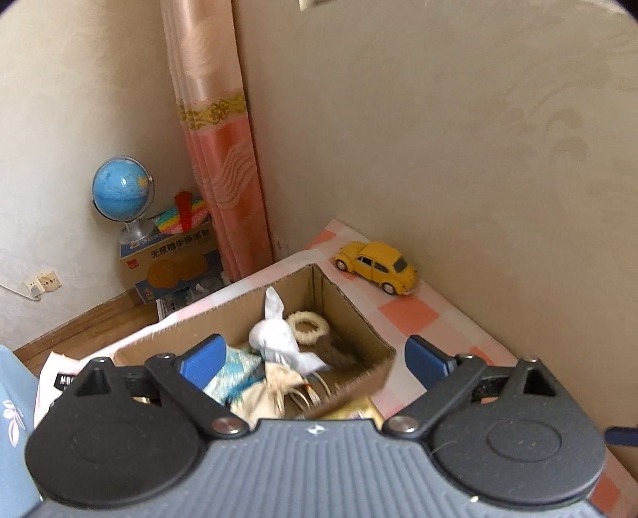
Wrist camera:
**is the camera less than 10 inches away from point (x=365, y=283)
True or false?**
false

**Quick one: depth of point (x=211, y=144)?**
24.5 inches

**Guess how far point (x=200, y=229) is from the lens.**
35.2 inches

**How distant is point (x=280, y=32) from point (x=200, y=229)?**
25.5 inches

